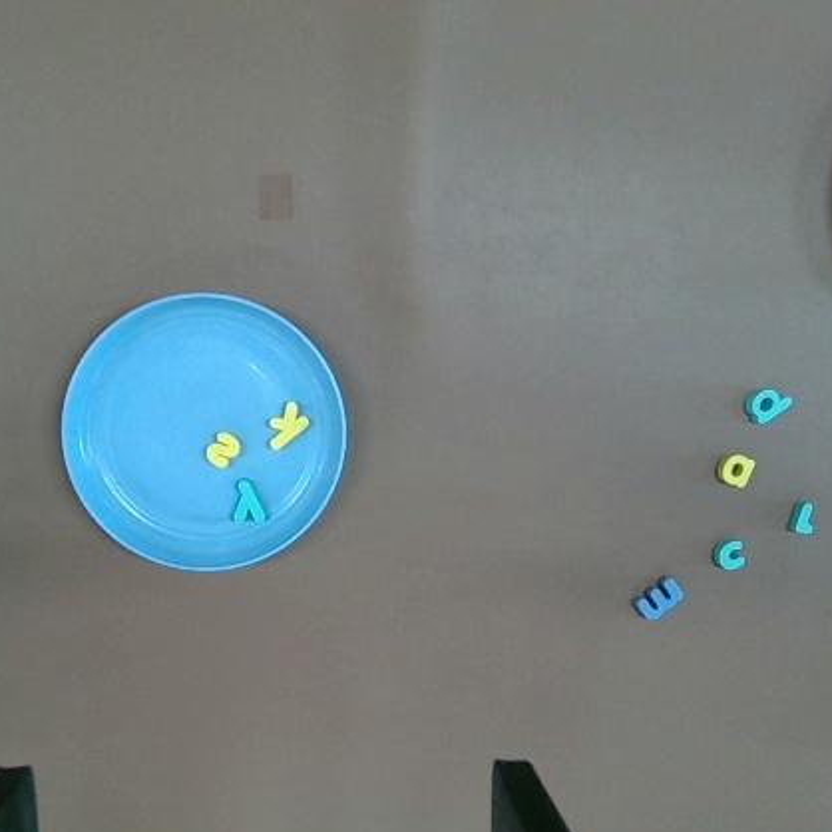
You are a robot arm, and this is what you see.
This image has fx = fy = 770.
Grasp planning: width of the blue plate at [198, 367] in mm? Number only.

198

